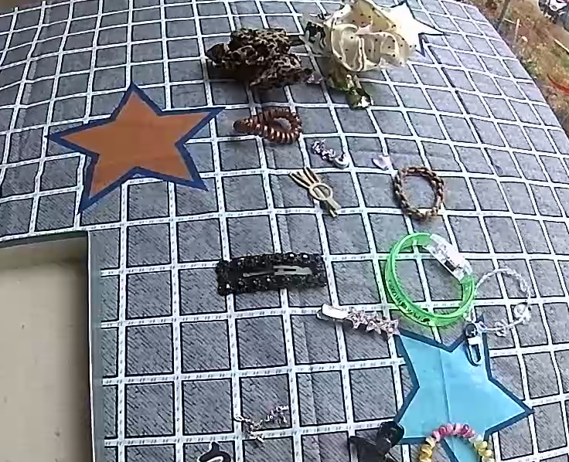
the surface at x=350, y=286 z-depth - 37 cm.
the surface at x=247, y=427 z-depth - 30 cm.
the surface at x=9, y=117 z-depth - 42 cm.
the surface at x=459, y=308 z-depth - 37 cm.
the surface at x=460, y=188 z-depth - 44 cm.
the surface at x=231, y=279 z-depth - 35 cm.
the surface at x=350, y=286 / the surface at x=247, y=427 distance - 13 cm.
